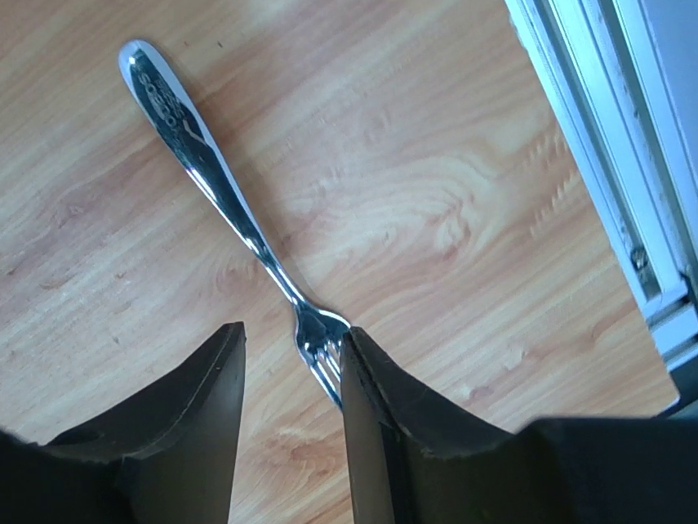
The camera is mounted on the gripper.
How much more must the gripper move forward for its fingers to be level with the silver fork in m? about 0.059 metres
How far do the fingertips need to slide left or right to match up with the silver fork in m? left: 0.040 metres
